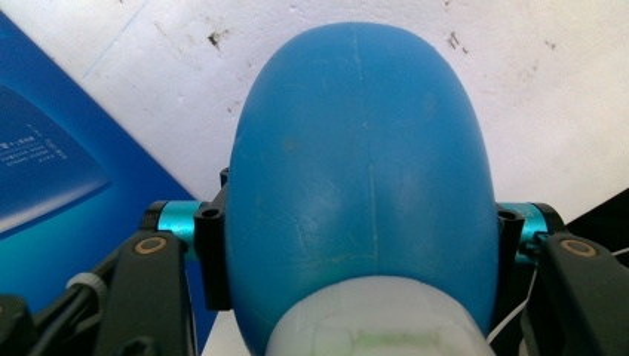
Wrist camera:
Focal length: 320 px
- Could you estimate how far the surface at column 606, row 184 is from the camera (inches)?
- 8.9 inches.
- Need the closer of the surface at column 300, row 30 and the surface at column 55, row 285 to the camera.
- The surface at column 55, row 285.
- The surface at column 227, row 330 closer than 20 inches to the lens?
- Yes.
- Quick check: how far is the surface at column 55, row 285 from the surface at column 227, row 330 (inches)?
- 7.0 inches.
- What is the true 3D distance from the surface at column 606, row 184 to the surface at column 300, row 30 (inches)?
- 9.3 inches.
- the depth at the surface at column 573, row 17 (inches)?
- 7.4 inches.
